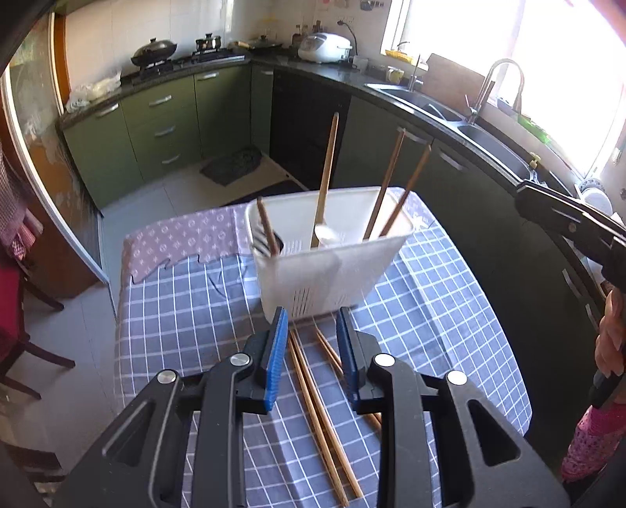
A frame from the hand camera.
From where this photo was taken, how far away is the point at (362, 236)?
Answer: 0.267 m
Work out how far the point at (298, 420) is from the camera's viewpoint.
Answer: 0.230 m
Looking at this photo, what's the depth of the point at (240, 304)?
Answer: 0.308 m
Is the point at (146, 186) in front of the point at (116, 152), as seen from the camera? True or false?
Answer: false
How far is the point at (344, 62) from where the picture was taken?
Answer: 1.158 m
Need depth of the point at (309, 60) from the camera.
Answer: 1.105 m
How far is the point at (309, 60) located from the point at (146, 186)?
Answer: 1.367 m
